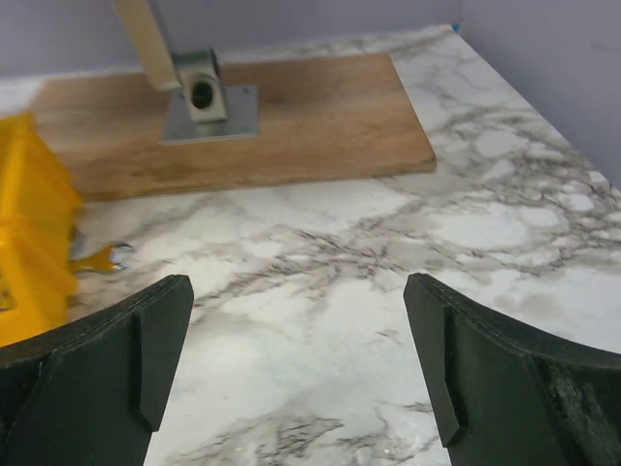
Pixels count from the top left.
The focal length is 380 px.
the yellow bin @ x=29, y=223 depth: 23 cm
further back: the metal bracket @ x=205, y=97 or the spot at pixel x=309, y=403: the metal bracket @ x=205, y=97
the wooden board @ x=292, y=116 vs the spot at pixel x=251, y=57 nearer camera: the wooden board @ x=292, y=116
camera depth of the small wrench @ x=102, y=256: 31 cm
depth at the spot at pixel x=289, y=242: 32 cm
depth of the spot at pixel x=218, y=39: 54 cm
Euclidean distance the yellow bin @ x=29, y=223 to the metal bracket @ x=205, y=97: 20 cm
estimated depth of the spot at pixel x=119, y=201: 35 cm
